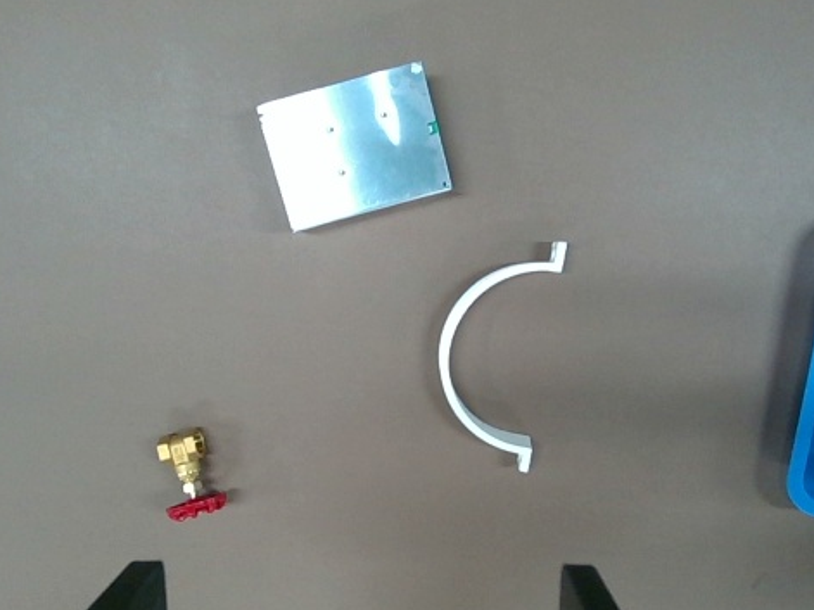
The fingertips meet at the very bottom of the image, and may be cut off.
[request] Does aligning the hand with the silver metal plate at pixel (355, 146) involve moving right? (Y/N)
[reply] N
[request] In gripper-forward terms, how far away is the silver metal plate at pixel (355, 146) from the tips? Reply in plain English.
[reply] To be level with the silver metal plate at pixel (355, 146), the gripper must still advance 36.9 centimetres.
